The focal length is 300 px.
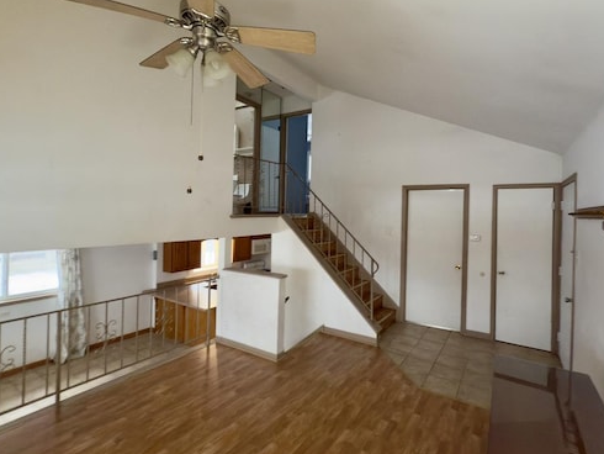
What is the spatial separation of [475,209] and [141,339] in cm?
617

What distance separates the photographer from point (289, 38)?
1.60 metres

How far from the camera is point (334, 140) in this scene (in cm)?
546

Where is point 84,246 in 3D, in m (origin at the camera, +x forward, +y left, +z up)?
(2.67, 1.81, -0.14)

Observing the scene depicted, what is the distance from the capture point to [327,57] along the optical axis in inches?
130

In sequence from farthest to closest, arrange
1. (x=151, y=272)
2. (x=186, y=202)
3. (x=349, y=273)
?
(x=151, y=272), (x=349, y=273), (x=186, y=202)

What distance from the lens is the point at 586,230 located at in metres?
2.49

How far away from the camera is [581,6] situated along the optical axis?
1.23m

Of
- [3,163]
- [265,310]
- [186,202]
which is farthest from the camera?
[265,310]

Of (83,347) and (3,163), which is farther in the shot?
(83,347)

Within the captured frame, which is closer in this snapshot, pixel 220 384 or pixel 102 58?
pixel 102 58

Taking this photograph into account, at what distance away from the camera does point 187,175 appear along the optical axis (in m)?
3.30

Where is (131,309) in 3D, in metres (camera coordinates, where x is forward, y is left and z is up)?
(5.96, 3.15, -1.50)

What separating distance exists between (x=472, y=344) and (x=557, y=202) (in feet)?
7.19

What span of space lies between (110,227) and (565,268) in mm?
4892

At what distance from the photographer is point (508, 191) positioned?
13.1 feet

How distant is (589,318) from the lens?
92.4 inches

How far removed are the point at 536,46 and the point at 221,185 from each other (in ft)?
10.3

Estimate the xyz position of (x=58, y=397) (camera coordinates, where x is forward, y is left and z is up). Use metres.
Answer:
(3.18, 2.33, -1.63)

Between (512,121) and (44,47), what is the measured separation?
425 cm

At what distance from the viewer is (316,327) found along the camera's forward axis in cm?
470

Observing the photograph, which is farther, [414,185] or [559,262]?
[414,185]

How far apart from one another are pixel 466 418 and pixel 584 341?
1.22 metres
